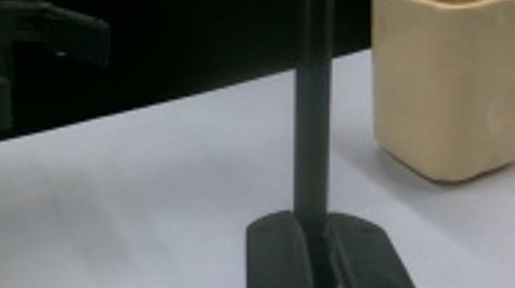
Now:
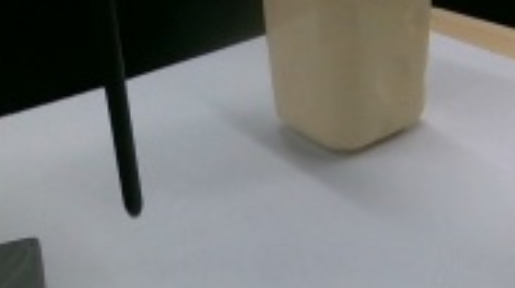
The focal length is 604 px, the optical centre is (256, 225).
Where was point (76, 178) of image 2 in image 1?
[164, 187]
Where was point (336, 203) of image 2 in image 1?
[434, 239]
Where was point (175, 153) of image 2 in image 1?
[266, 170]
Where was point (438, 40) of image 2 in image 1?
out of view
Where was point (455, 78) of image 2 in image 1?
out of view
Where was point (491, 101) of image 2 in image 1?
out of view
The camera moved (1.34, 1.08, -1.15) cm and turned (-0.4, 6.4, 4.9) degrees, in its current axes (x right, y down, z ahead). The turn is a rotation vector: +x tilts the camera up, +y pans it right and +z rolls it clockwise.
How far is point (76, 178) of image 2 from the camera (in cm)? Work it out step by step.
Match in image 1: (164, 187)
Lens distortion: small
Corrected for the turn = (164, 187) rotated by (0.4, -6.4, -4.9) degrees = (90, 193)
Parallax in y = 193 - 178 = 15 px
Pixels from centre = 193 - 225 = -32 px
Depth = (focal length * move down - pixels from centre * move ahead) / parallax = (604 * 1.08 - (-32) * (-1.15)) / 15 = (652.32 - 36.8) / 15 = 615.52 / 15 = 41.0 cm
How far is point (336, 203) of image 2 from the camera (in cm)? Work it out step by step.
Match in image 1: (434, 239)
Lens distortion: small
Corrected for the turn = (434, 239) rotated by (0.4, -6.4, -4.9) degrees = (363, 222)
Parallax in x = 363 - 336 = 27 px
Pixels from centre = 363 - 256 = 107 px
Depth = (focal length * move right - pixels from centre * move ahead) / parallax = (604 * 1.34 - 107 * (-1.15)) / 27 = (809.36 - (-123.05)) / 27 = 932.41 / 27 = 34.5 cm
